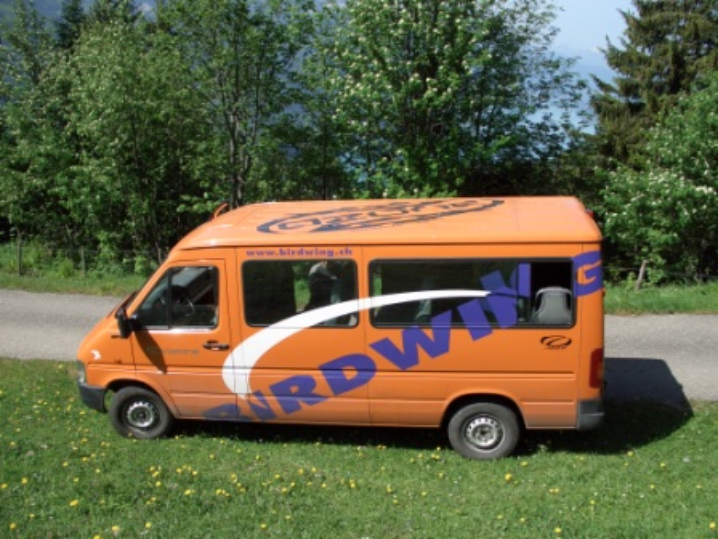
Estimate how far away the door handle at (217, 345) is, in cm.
673.1
